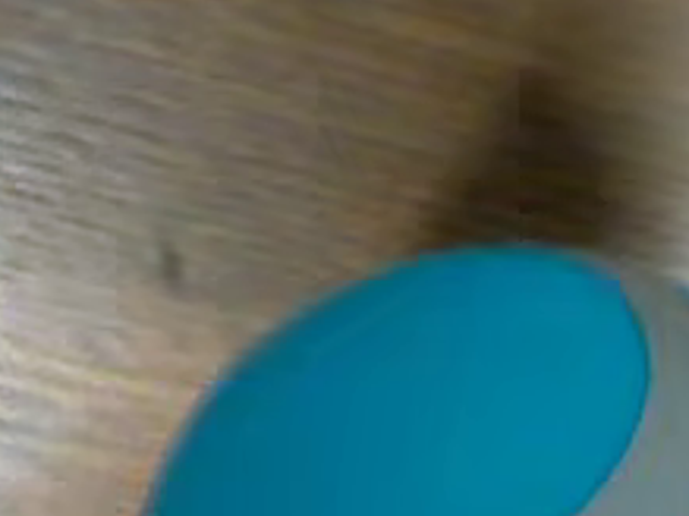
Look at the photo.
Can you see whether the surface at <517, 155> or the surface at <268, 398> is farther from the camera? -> The surface at <517, 155>.
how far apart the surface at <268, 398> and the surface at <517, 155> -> Roughly 4.6 centimetres.
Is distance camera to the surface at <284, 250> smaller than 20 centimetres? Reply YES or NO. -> YES.
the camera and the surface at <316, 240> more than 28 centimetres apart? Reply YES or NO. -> NO.
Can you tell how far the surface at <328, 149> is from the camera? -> Roughly 11.1 centimetres.
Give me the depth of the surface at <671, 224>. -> Roughly 10.9 centimetres.
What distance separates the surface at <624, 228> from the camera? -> Roughly 11.0 centimetres.
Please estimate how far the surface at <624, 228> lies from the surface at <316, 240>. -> Roughly 3.4 centimetres.
